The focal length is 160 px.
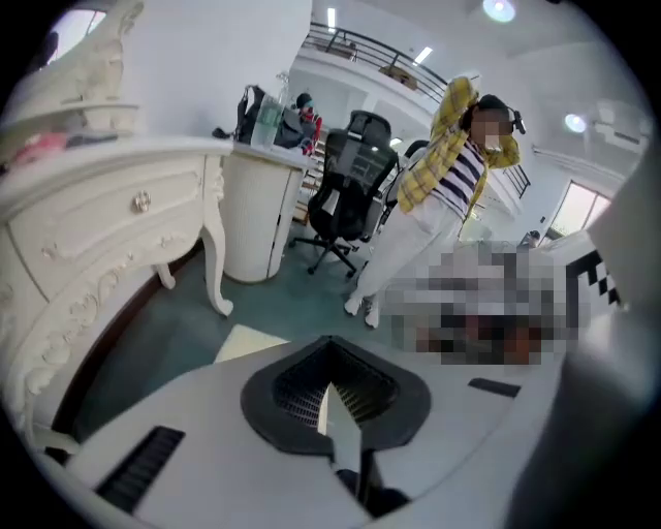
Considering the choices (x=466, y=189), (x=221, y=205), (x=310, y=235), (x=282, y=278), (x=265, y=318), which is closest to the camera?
(x=466, y=189)

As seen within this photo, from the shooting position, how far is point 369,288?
102.6 cm

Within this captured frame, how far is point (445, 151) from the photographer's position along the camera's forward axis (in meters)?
0.504

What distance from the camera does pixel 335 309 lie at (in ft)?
3.490

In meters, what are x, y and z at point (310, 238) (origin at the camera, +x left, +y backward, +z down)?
(0.228, -1.684, -0.267)

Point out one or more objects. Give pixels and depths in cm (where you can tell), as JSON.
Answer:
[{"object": "white round cabinet", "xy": [253, 212], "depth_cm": 66.6}, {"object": "black office chair", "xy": [351, 187], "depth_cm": 95.9}, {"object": "stool", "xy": [249, 340]}]

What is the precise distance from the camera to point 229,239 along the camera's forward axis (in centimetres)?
73.9

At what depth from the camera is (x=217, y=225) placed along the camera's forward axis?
438mm

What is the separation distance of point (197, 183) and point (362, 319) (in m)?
1.130

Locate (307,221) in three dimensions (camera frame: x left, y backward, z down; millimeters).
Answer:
(297, -1887, -508)

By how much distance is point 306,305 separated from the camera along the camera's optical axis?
39.24 inches

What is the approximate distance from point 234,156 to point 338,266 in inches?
45.70

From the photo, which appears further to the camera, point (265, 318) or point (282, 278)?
point (282, 278)

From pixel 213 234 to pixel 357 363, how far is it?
0.546 m

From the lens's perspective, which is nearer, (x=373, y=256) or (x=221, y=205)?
(x=221, y=205)

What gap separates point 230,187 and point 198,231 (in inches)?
14.29

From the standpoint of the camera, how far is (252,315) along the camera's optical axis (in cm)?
79.5

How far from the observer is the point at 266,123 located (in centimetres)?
44.7
